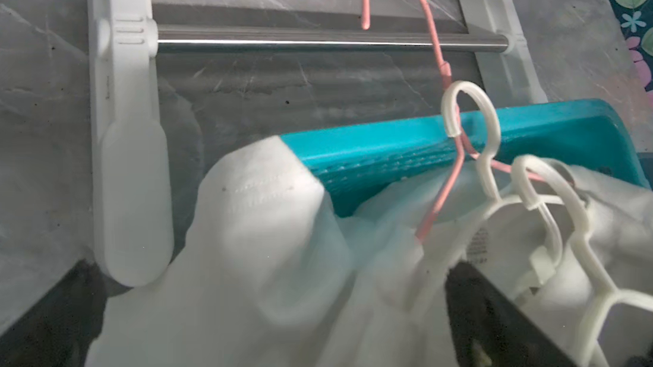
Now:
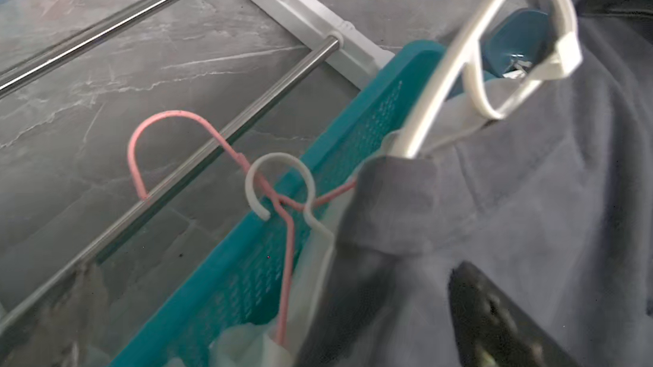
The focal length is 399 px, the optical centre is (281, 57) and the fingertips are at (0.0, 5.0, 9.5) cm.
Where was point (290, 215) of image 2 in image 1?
[464, 153]
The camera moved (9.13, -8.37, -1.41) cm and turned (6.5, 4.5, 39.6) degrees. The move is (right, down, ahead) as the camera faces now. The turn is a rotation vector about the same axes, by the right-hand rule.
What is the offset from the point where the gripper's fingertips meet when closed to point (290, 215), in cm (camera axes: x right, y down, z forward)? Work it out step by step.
Match in image 1: (464, 153)
Lens distortion: small
Corrected for the turn = (464, 153) rotated by (-6.5, -4.5, -39.6) degrees = (465, 67)
Disparity in x = 465 - 290 = 175 px
Pixels from centre = 465 - 281 = 184 px
Depth = (focal length · move right - pixels from centre · move ahead) / disparity = (399 · 9.13 - 184 · (-1.41)) / 175 = (3642.87 - (-259.44)) / 175 = 3902.31 / 175 = 22.3 cm
Right of the camera ≈ 0.6 cm
Down from the camera ≈ 8.3 cm
Offset = (right, down, depth) - fingertips = (0.6, 8.3, 22.3) - (0.0, 5.0, 9.5) = (0.6, 3.3, 12.8) cm
Between the fingers? no
